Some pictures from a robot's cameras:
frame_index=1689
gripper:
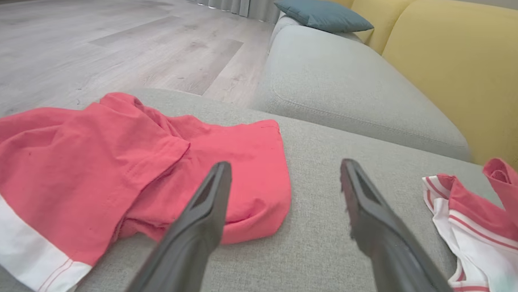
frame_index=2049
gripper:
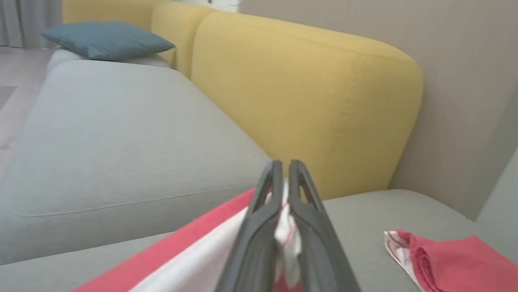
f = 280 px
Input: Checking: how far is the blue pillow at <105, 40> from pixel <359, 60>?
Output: 130.2 cm
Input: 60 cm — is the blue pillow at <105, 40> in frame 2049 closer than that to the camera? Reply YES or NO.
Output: NO
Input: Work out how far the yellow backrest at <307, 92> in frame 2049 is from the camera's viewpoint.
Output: 66.2 cm
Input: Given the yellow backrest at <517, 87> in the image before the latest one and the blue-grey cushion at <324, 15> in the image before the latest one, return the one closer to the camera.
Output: the yellow backrest
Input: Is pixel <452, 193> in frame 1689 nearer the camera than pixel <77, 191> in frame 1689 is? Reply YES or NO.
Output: NO
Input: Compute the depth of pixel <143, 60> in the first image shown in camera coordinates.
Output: 151.5 cm
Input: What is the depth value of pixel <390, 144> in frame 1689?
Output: 45.7 cm
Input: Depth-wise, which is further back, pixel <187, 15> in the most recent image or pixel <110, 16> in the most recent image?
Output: pixel <110, 16> in the most recent image
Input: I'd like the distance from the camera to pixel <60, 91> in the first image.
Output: 109.7 cm
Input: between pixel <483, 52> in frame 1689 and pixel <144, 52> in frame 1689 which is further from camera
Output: pixel <144, 52> in frame 1689
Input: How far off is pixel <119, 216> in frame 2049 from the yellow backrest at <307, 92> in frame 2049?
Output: 46.5 cm
